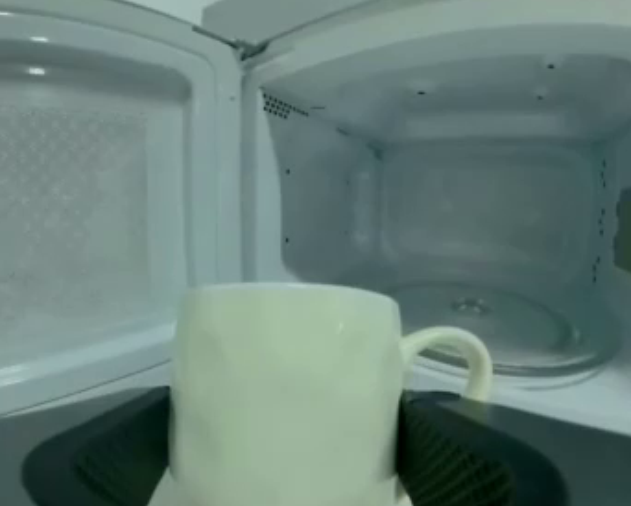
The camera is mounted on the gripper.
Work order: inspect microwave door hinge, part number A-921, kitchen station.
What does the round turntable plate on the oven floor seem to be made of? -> It seems to be made of clear glass.
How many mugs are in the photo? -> Just one
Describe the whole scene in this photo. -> A gripper with dark, textured fingers holds a pale mug in front of an open white microwave. The microwave door is swung out to the left, and its interior holds only a round turntable plate.
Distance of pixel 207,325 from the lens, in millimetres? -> approximately 64 mm
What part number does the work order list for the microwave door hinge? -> A-921
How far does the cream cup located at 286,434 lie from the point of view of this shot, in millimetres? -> approximately 59 mm
